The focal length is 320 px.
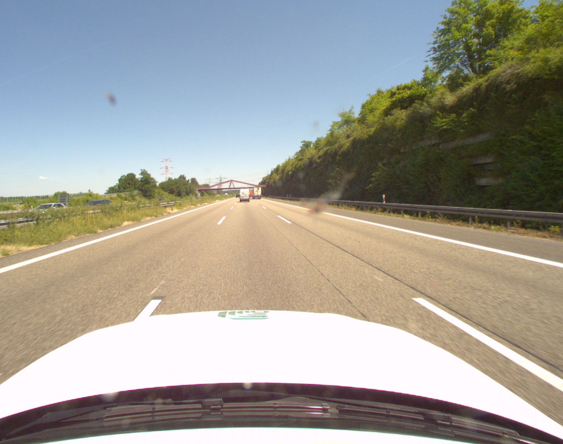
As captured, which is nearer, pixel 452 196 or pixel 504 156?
pixel 504 156

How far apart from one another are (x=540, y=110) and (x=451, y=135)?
253 inches

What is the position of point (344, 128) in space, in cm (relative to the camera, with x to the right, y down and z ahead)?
(873, -1337, 4565)

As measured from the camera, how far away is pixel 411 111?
2484 centimetres

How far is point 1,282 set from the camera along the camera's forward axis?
17.1 ft

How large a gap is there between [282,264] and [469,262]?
3944mm

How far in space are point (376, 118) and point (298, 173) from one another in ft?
139

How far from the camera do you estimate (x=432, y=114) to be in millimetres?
23789

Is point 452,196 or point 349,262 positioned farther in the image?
point 452,196

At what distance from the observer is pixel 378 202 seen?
2833 centimetres

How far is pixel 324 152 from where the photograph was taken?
2161 inches

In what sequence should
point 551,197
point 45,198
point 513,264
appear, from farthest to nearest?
point 45,198 > point 551,197 > point 513,264

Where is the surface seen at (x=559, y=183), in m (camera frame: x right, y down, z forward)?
(10.73, -1.58, 13.89)

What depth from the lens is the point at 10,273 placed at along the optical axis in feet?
18.8

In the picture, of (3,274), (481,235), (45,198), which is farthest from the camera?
(45,198)

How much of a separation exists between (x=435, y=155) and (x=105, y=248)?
68.2 feet

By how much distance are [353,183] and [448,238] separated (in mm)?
27492

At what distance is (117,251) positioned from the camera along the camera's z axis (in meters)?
8.16

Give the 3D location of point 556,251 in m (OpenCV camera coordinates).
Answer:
(6.43, 0.63, 8.59)

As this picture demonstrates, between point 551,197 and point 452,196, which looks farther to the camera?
point 452,196

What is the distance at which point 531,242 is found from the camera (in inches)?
397

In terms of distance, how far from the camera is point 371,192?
32.7 metres

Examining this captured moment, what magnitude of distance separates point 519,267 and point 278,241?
5730mm
